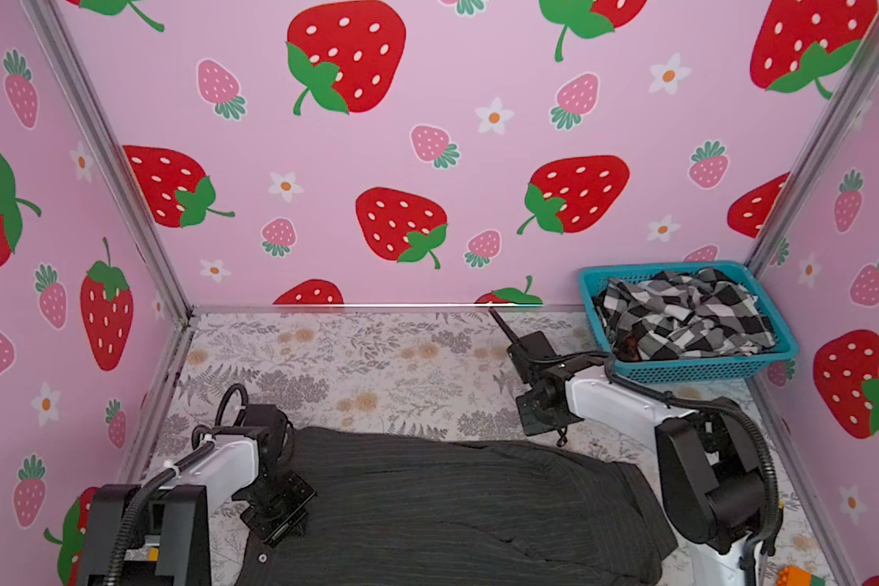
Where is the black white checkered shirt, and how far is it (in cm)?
(649, 317), 107.7 cm
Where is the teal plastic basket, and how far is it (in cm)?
(649, 318), 107.7 cm
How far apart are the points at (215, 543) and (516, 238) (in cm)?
77.6
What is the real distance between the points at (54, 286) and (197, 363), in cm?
32.1
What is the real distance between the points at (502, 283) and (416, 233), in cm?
21.9
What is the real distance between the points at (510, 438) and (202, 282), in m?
0.713
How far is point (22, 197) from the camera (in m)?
0.783
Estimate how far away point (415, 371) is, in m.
1.133
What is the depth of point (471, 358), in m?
1.152
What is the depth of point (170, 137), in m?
0.972
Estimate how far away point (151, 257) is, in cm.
112.4
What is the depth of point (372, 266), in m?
1.182
